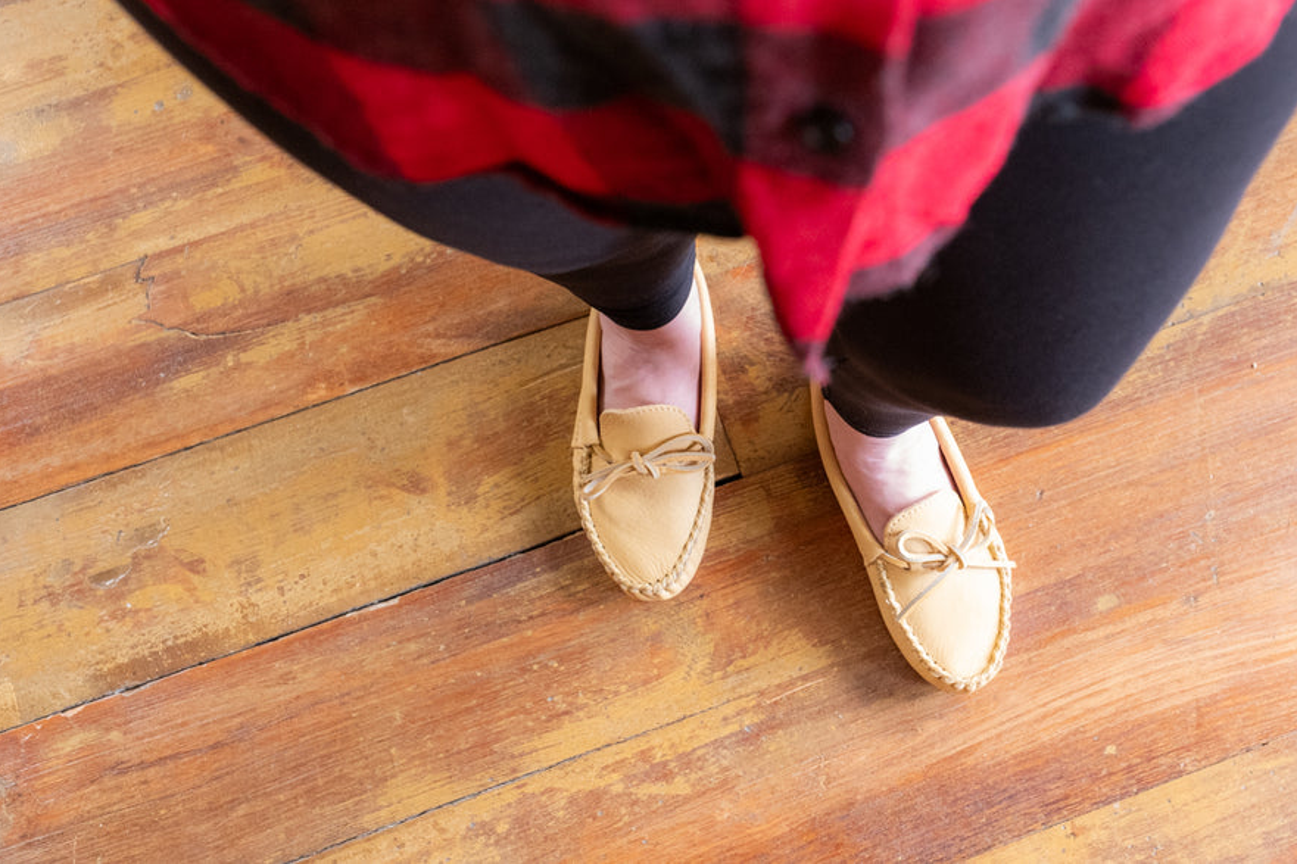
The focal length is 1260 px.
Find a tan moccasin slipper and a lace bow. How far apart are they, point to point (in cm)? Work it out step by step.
Tan moccasin slipper: pixel (645, 476), depth ≈ 83.3 cm
Lace bow: pixel (948, 554), depth ≈ 80.5 cm
Difference in the image plane ≈ 20.2 cm
Depth difference = 83.3 − 80.5 = 2.8 cm
Total distance = √(difference in the image plane² + depth difference²) = √(20.2² + 2.8²) = 20.4 cm
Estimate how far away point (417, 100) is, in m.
0.41
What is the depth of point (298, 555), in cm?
85.2
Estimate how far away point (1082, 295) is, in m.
0.49
